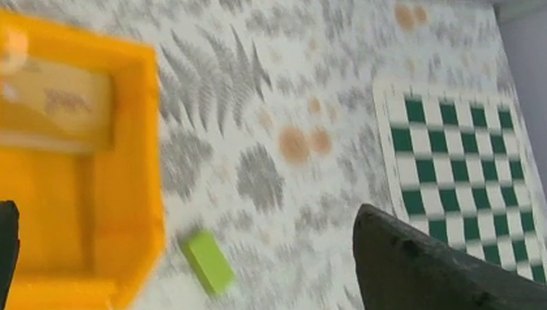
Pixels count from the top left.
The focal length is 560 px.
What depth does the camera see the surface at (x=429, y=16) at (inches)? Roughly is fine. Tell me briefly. From the lens, the surface at (x=429, y=16) is about 31 in away.
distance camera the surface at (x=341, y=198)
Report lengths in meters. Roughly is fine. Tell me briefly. Looking through the camera, the surface at (x=341, y=198) is about 0.60 m away.
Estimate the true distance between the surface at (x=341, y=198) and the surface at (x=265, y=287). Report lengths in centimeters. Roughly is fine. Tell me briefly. Going straight from the surface at (x=341, y=198) to the surface at (x=265, y=287) covers 14 cm.
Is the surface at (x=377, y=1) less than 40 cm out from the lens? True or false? false
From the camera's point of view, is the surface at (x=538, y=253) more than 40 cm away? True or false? true
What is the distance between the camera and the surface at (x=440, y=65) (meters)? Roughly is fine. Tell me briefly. Relative to the camera, the surface at (x=440, y=65) sits at a depth of 0.79 m.
